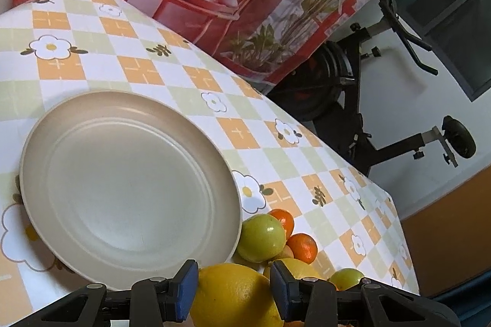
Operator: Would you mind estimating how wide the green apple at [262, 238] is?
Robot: 4.3 cm.
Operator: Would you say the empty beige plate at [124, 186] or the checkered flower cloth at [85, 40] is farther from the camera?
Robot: The checkered flower cloth.
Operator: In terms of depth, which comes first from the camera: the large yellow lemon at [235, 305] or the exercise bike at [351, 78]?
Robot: The large yellow lemon.
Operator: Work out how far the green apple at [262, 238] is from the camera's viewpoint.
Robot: 25.5 cm.
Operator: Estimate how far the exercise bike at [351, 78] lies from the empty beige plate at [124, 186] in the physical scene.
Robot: 132.5 cm.
